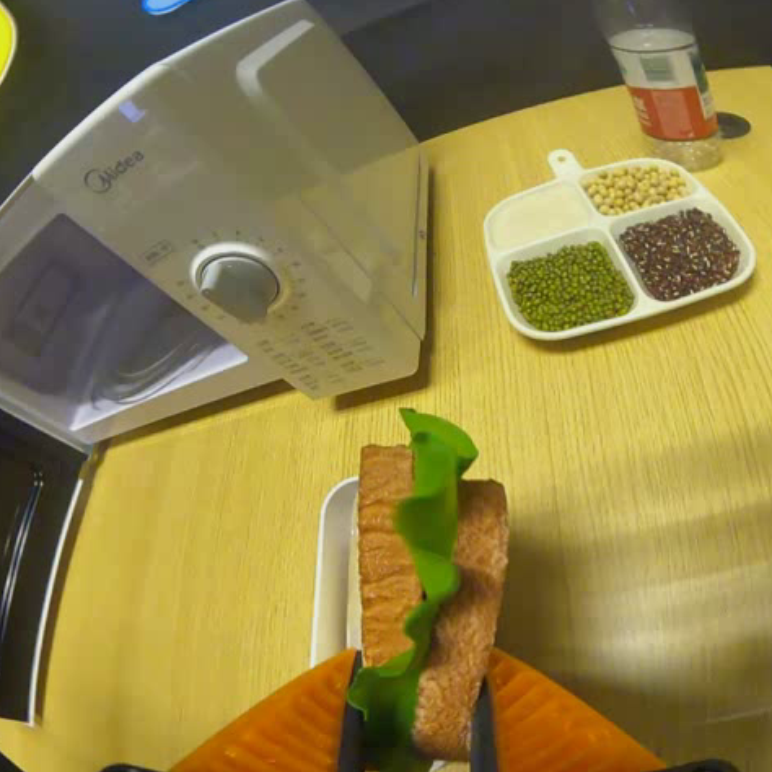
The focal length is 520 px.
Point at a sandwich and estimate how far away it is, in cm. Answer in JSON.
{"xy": [430, 513], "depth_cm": 11.7}
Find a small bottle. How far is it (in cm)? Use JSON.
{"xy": [676, 82], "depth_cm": 22.9}
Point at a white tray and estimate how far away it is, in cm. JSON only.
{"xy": [546, 215], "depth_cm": 32.1}
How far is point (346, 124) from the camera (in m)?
0.286
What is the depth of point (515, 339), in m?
0.299
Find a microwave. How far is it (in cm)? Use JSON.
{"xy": [191, 269], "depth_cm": 22.7}
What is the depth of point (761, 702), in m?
0.146
